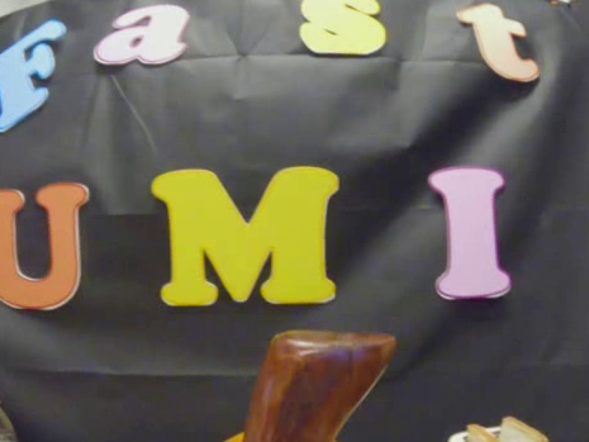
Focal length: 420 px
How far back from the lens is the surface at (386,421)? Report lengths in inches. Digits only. 28.1
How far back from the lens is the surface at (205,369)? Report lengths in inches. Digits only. 30.0
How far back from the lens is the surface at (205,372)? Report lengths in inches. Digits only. 30.0
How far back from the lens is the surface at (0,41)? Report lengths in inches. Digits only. 31.5
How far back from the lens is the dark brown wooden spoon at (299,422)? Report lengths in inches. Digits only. 3.2
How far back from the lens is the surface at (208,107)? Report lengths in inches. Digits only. 33.4
